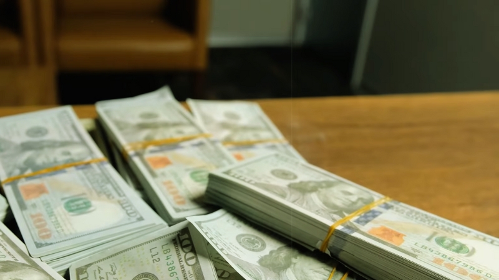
Question: If I'm looking through this camera, how far away is the rubber band around bill stack @ column 158, row 142? (Unit: mm) No need to be exact.
Answer: about 593 mm

Question: depth from camera for the hundred-dollar bill @ column 160, row 158
(Unit: mm) No need to be exact.
Answer: about 576 mm

Question: What depth does the camera see pixel column 9, row 208 at? (Unit: mm) No need to be exact.
Answer: about 515 mm

Question: What distance is pixel column 4, row 134 from the camera at? (Unit: mm) No need to be exact.
Answer: about 590 mm

Question: Tell me the distance from the viewpoint to pixel column 77, row 163. (Unit: mm) No need to be exact.
Answer: about 563 mm

Question: How far is the hundred-dollar bill @ column 160, row 158 to pixel column 4, row 134? (Unit: mm) No need to be exact.
Answer: about 120 mm

Question: What's the depth to pixel column 187, row 160? (Unit: mm) No need to be exact.
Answer: about 579 mm

